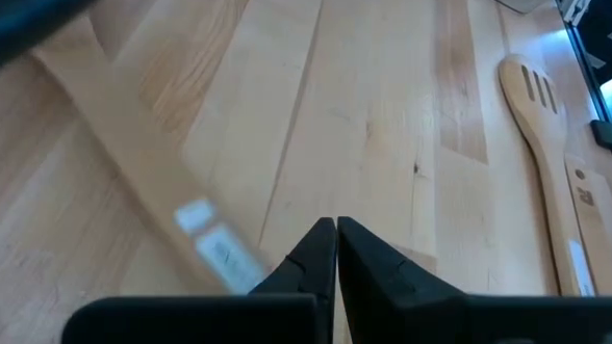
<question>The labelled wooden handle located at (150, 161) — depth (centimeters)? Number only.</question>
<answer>14.0</answer>
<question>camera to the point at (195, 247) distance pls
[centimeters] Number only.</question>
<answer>13.1</answer>
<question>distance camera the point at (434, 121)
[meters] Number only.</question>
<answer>0.217</answer>
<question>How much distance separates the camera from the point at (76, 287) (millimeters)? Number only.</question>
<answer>112</answer>
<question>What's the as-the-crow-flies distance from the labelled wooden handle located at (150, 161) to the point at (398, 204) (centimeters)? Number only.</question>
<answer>12.1</answer>
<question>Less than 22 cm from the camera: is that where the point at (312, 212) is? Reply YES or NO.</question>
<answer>YES</answer>
